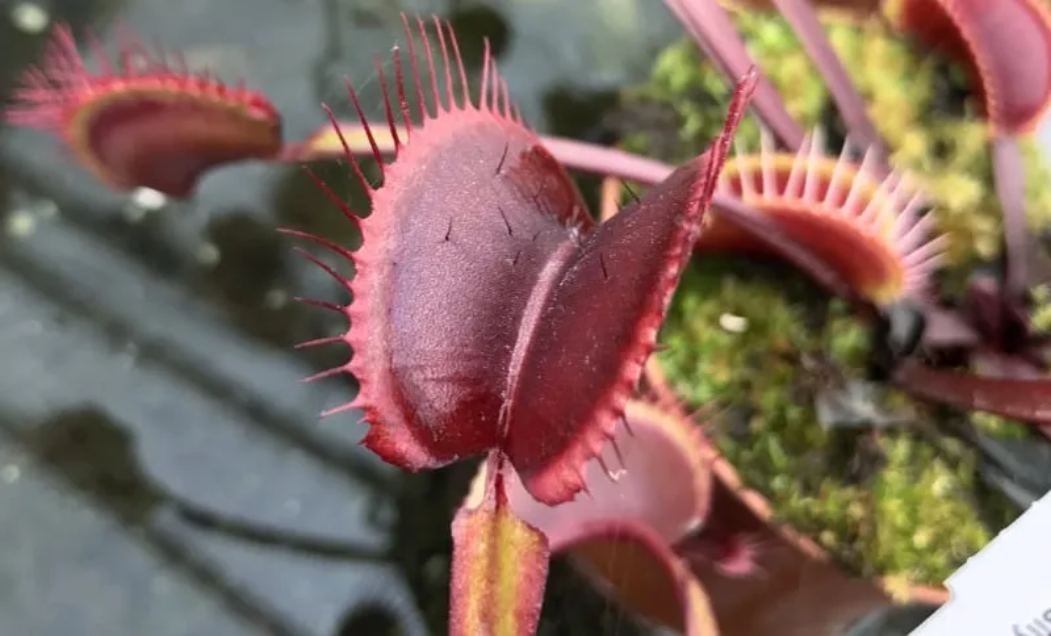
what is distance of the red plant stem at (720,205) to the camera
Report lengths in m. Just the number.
0.137

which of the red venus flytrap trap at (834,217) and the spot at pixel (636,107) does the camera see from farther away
spot at pixel (636,107)

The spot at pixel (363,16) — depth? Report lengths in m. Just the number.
0.189

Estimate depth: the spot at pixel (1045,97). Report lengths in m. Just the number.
0.152

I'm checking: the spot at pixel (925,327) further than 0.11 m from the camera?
yes

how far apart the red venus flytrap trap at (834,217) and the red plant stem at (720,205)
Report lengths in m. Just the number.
0.011

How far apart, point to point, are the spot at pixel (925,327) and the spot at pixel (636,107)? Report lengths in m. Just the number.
0.048

